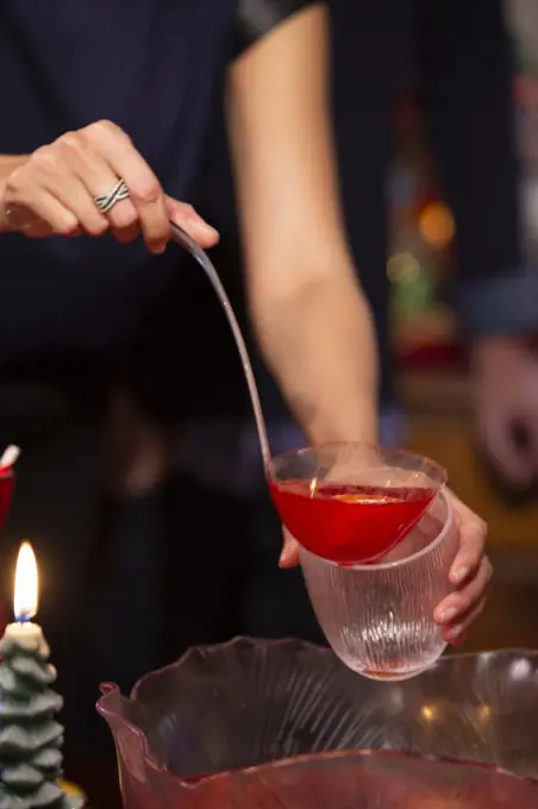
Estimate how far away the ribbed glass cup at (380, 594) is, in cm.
120.2
